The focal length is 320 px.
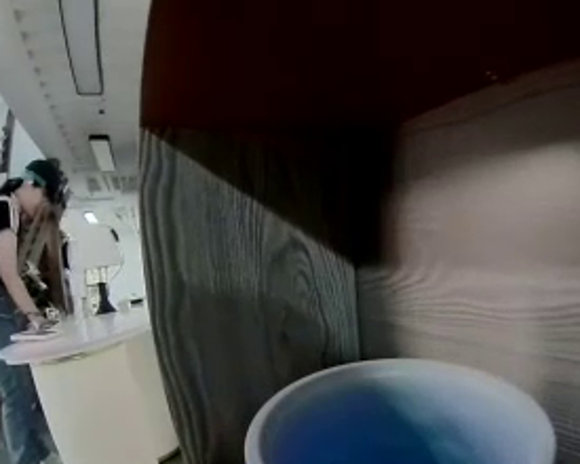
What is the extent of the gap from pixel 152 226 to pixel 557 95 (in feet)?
0.664

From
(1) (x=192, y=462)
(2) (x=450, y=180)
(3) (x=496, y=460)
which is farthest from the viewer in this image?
(1) (x=192, y=462)

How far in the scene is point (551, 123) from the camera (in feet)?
0.330

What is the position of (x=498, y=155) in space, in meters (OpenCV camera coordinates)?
(0.088, -0.040, 0.124)

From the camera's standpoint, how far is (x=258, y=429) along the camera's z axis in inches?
2.71

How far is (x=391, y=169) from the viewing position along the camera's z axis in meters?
0.195

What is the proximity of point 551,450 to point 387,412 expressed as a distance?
0.165 ft

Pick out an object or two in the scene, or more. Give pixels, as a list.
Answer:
- person [15,317]

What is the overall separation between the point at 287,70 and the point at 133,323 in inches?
44.11

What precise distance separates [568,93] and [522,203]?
0.163ft

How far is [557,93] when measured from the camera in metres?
0.098

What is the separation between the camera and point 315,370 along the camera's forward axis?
209 millimetres

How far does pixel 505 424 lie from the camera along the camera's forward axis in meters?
0.057

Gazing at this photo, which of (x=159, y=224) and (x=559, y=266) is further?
(x=159, y=224)

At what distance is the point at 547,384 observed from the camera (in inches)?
3.54

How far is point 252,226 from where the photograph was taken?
0.676ft

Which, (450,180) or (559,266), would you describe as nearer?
(559,266)

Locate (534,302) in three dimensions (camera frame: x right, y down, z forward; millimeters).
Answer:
(98, 25, 101)
